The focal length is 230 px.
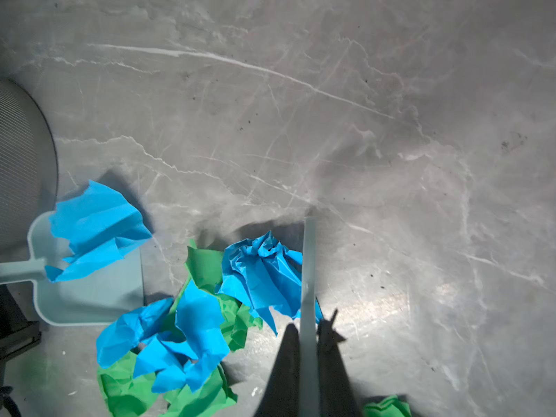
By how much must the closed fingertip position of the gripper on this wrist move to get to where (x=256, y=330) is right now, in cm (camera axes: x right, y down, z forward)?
(-3.0, 7.2, 15.7)

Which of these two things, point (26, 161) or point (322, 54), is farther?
point (26, 161)

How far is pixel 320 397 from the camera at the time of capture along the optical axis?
62 millimetres

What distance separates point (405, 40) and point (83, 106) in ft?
1.149

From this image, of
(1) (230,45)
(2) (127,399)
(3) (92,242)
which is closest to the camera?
(1) (230,45)

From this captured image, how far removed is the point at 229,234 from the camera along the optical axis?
0.251 m

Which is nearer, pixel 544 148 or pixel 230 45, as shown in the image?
pixel 544 148

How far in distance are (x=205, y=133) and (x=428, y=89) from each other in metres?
0.212

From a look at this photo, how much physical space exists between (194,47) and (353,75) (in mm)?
163

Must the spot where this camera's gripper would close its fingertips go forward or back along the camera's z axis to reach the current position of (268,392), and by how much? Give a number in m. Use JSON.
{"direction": "back", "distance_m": 0.032}

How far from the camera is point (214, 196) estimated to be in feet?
0.828

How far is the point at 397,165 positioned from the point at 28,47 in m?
0.444

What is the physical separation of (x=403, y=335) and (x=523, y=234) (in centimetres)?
12.8

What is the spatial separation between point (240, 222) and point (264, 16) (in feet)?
0.614

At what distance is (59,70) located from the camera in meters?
0.298

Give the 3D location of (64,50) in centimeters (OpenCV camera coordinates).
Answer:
(-24.6, -17.2, 29.4)

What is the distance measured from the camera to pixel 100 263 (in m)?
0.273

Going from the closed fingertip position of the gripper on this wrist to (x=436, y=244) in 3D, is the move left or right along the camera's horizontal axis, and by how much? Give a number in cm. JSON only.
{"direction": "right", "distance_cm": 12.9}

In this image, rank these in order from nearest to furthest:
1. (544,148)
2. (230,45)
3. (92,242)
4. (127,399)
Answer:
(544,148)
(230,45)
(92,242)
(127,399)

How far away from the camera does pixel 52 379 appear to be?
354 millimetres

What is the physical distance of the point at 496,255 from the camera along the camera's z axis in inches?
6.99

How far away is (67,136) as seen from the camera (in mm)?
304

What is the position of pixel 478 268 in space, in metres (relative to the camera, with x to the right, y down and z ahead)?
(0.170, 0.048, 0.183)

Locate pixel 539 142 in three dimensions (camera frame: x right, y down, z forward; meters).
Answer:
(0.206, -0.048, 0.161)

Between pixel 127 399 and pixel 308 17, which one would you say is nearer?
pixel 308 17

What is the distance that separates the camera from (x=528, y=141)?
16.3cm

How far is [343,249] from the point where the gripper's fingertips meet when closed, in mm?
133
